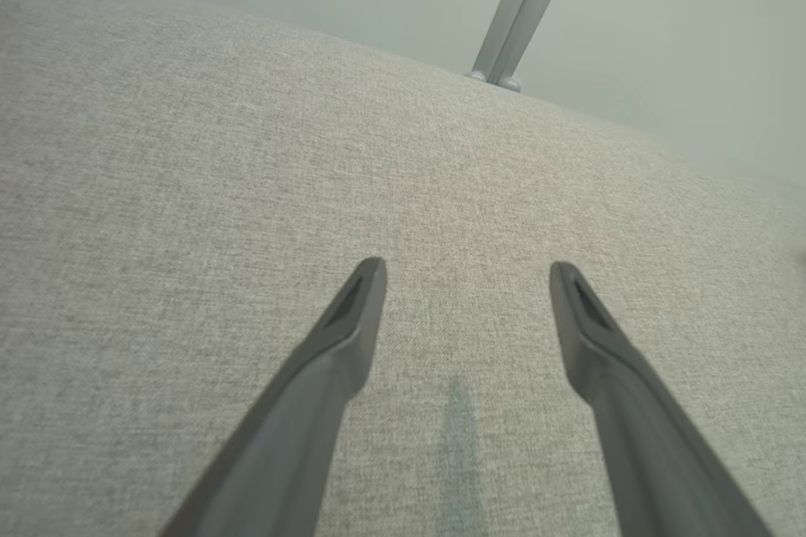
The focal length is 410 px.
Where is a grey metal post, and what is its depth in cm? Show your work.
Pixel: (513, 22)
Edge pixels: (496, 10), (537, 27)
Size in pixels = sqrt((537 - 496)^2 + (27 - 10)^2) = 44 px
Real size: about 6.3 cm
Depth = focal length * real size / size in pixels = 410 * 6.3 / 44 = 58.7 cm
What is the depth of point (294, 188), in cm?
16.2
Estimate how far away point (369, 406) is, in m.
0.122
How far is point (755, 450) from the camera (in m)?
0.166
